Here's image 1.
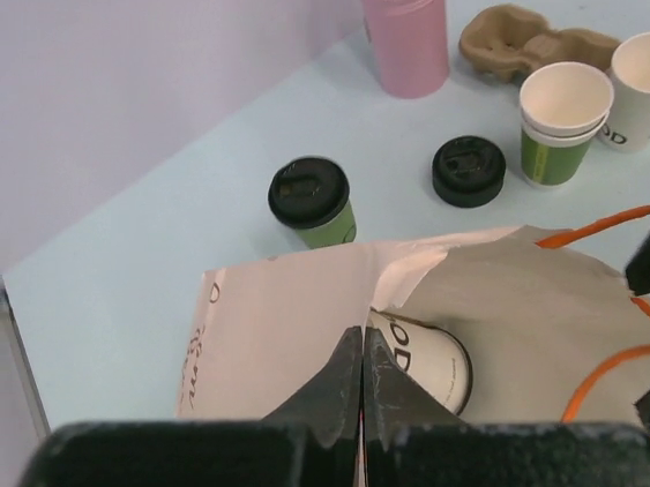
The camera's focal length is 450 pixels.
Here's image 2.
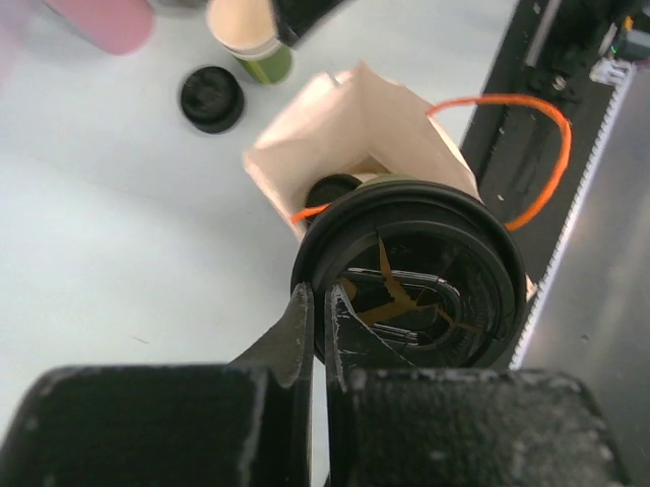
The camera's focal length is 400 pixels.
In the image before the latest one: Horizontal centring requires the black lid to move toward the left.
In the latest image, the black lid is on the left.
